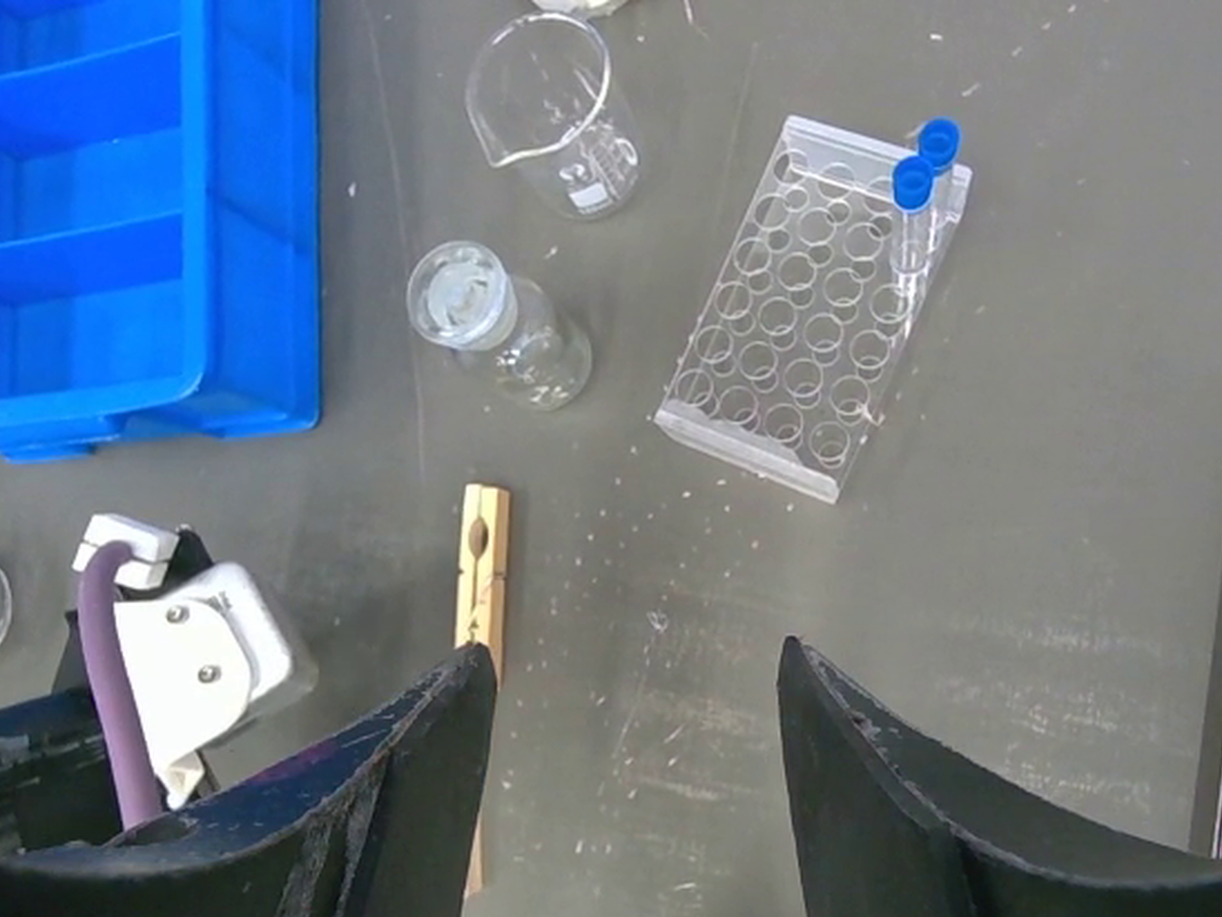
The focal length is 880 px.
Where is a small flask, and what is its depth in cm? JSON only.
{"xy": [502, 324], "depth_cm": 31.1}
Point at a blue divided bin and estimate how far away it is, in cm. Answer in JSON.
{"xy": [130, 139], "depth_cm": 45.5}
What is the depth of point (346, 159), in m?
0.430
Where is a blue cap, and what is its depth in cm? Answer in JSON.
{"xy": [937, 143], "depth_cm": 27.9}
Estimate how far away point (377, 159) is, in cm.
42.6
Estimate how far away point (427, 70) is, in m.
0.424
